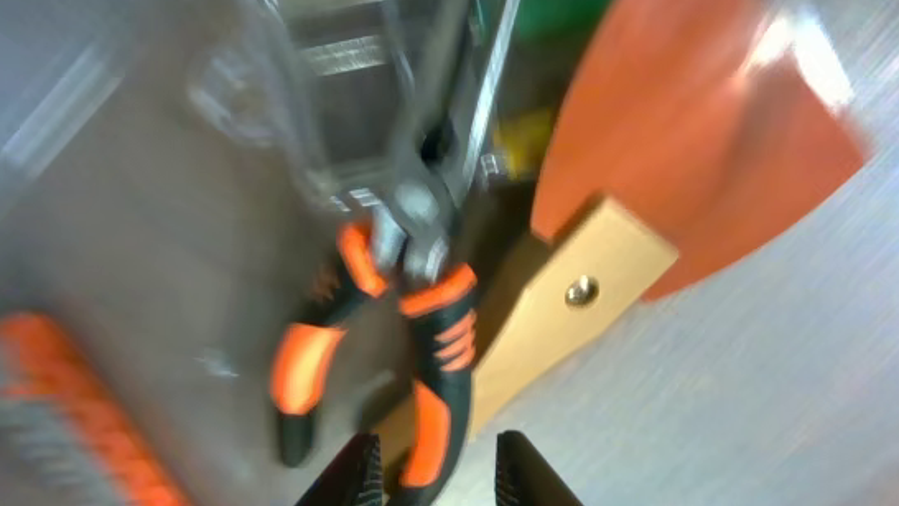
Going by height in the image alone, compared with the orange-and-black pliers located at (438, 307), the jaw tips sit lower.
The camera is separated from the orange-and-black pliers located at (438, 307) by 134 mm.
